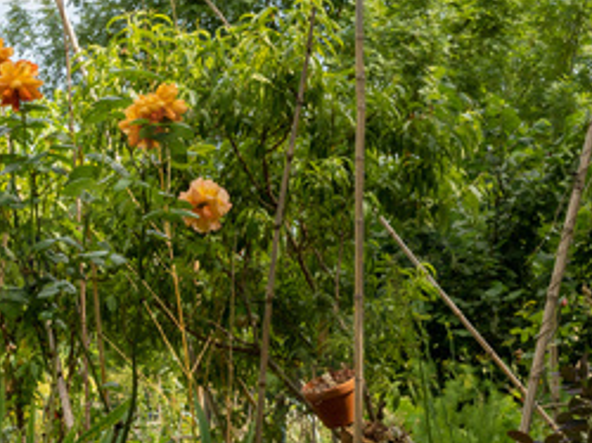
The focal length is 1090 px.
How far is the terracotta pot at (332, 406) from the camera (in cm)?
403.5
